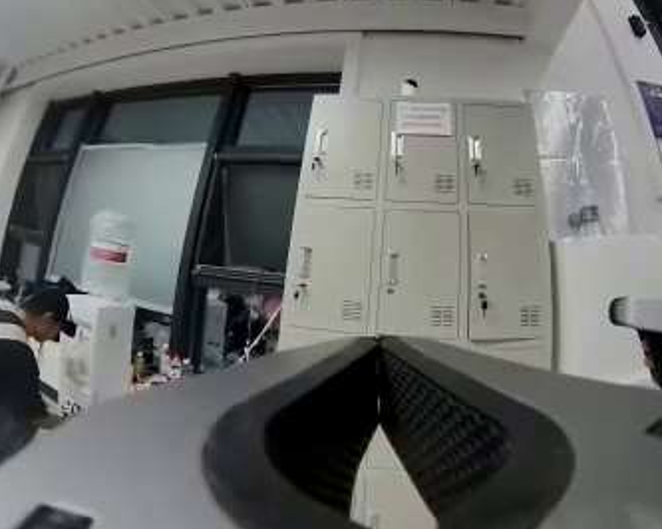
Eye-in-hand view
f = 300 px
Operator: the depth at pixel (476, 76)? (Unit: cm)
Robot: 142
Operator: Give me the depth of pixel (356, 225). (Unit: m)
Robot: 1.04
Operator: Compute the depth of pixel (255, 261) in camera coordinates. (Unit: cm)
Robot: 202
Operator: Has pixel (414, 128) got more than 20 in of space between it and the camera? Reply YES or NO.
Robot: YES
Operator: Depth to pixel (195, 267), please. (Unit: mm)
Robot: 1960
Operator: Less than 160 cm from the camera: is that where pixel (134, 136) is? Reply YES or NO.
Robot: NO
